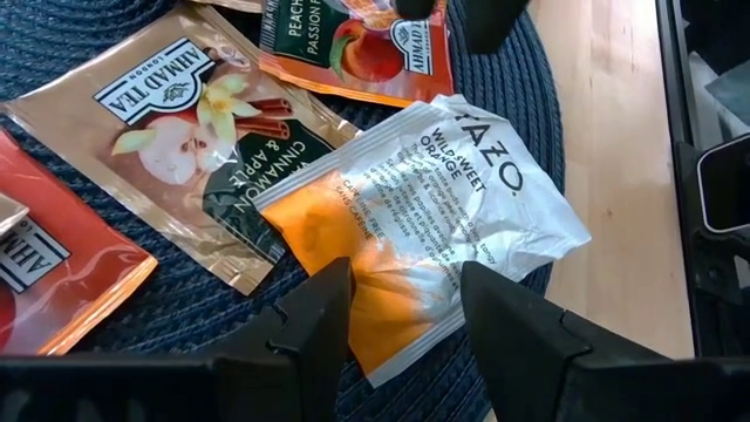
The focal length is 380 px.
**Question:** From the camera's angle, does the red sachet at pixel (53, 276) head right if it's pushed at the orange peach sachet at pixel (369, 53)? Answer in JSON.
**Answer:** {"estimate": "yes"}

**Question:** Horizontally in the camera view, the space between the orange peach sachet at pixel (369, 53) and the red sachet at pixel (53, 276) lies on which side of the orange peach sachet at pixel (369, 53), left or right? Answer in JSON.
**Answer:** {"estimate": "left"}

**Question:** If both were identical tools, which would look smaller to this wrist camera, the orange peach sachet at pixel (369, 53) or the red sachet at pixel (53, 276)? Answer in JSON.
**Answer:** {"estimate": "the orange peach sachet"}

